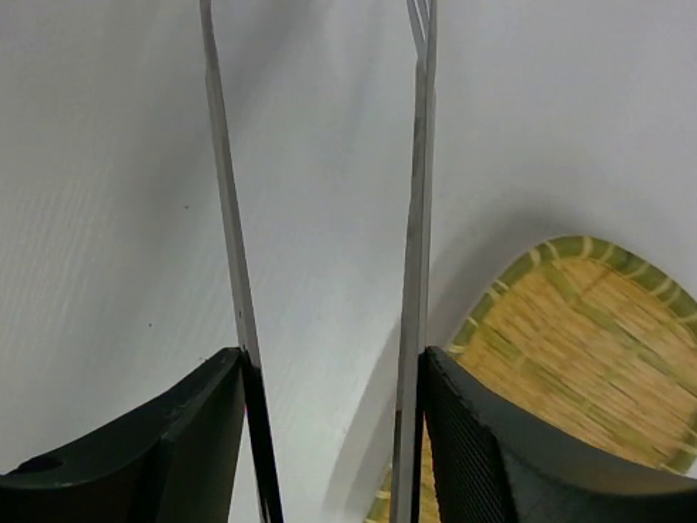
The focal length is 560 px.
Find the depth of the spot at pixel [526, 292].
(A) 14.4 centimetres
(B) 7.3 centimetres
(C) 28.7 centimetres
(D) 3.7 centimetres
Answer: C
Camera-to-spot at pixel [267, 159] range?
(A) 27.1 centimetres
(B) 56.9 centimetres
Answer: A
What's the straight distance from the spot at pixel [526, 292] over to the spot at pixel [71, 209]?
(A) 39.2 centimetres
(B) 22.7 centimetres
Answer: B
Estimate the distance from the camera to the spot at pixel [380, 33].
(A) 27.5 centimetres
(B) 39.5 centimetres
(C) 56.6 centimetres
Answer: A
